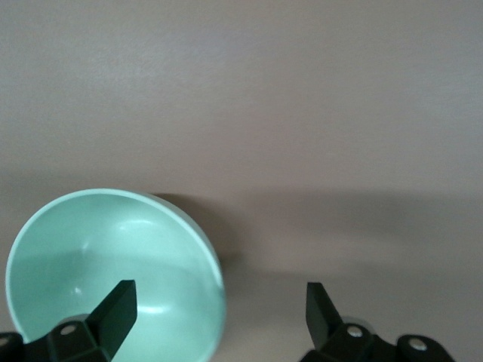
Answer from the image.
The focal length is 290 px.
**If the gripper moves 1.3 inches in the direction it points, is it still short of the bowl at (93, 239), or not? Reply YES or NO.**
YES

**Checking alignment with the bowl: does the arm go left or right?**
left

